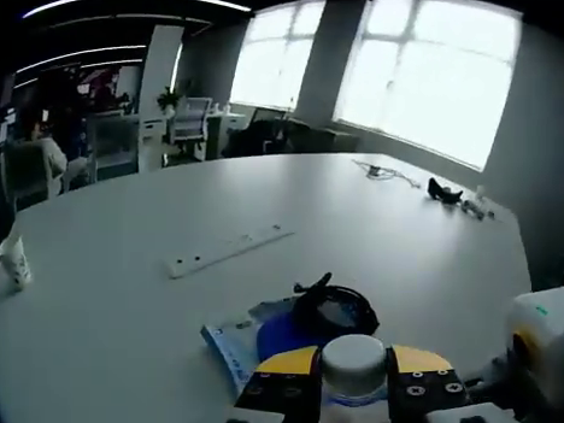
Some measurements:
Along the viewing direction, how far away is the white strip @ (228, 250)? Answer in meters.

About 0.466 m from the camera.

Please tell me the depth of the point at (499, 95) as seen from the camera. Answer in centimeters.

Somewhere near 146.2 cm.

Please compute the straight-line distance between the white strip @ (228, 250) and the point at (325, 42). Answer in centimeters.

About 312.2 cm, straight-line.

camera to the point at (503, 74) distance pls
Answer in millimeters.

Close to 1375 mm.

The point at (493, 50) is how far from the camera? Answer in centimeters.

Looks like 137.2 cm.

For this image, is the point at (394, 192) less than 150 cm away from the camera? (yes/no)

yes

